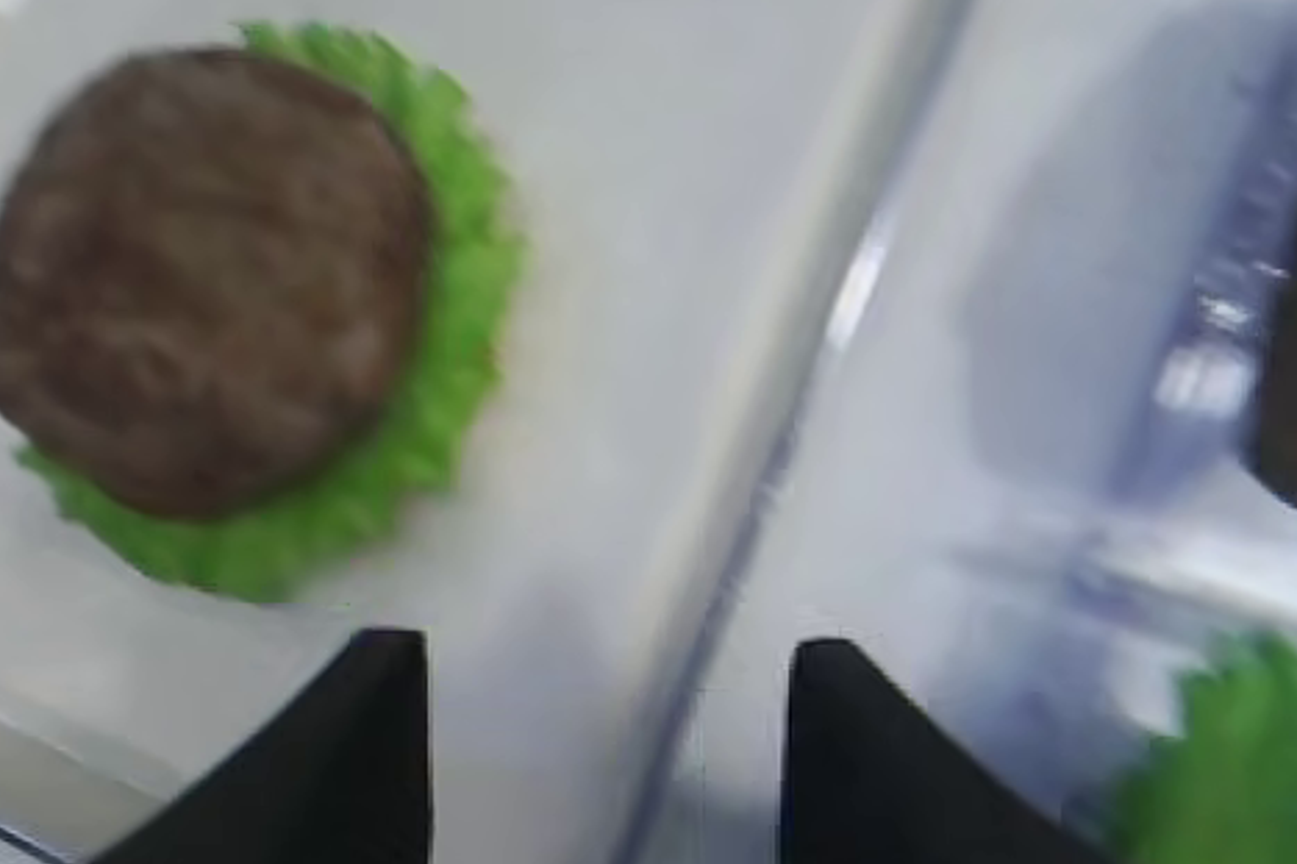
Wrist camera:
Ignore everything else; how wide is the dark-brown meat patty near (212, 234)? Give it in inches.
3.4 in.
Can you tell how far the dark-brown meat patty near (212, 234) is from the camera? Give it in inches.
9.7 in.
